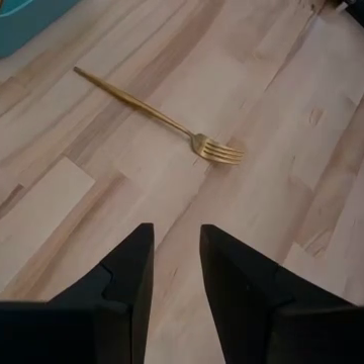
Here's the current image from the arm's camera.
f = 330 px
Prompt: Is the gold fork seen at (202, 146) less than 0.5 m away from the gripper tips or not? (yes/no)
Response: Yes.

